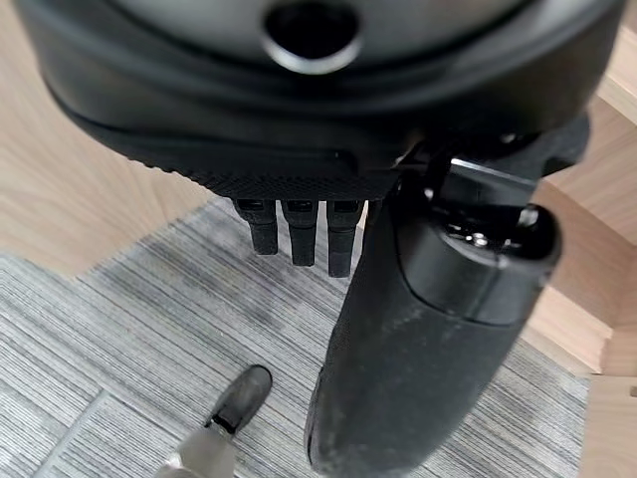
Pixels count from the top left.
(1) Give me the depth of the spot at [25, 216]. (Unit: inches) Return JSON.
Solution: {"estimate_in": 12.9}
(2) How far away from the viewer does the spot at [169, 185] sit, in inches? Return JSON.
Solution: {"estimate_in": 17.1}
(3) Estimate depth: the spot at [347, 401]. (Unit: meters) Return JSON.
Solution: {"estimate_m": 0.091}
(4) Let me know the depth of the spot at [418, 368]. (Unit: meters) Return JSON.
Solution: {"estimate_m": 0.075}
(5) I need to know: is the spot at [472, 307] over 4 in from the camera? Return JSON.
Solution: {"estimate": false}
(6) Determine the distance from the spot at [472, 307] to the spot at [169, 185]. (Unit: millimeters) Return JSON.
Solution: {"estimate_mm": 468}
